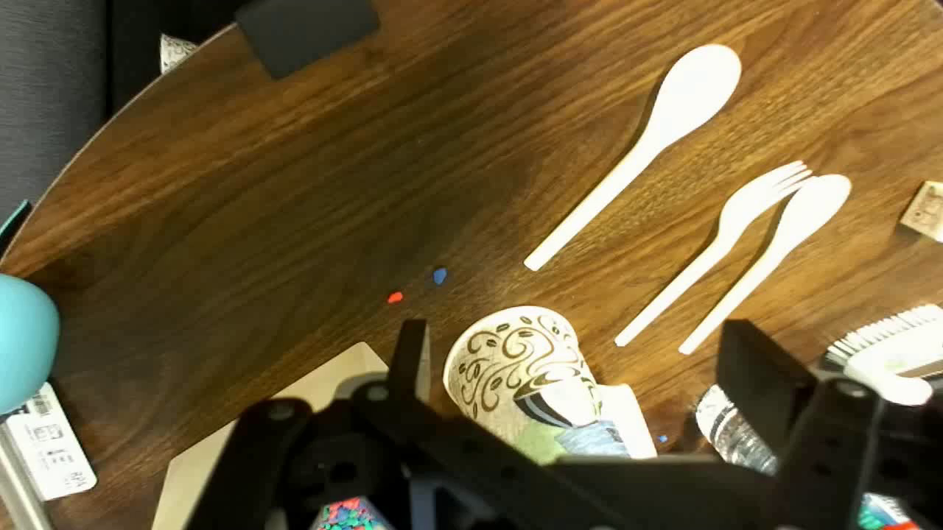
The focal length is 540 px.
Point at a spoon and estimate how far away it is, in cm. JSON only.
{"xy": [702, 78], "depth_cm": 27.7}
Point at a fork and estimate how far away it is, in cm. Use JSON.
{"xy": [774, 185], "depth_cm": 31.9}
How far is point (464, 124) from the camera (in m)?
0.257
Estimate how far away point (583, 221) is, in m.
0.296
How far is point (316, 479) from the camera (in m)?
0.112
